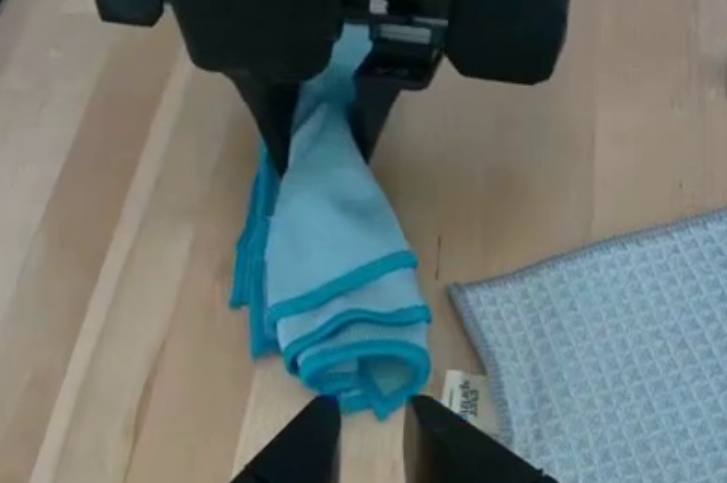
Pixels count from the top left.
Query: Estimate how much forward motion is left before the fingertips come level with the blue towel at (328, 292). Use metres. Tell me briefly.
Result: 0.126 meters.
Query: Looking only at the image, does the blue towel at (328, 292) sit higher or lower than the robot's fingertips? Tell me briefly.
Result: The blue towel at (328, 292) is higher in the image.
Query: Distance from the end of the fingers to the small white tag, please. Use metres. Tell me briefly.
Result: I estimate 0.146 meters.
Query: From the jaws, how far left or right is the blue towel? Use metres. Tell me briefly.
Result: Best guess: 0.007 meters to the left.
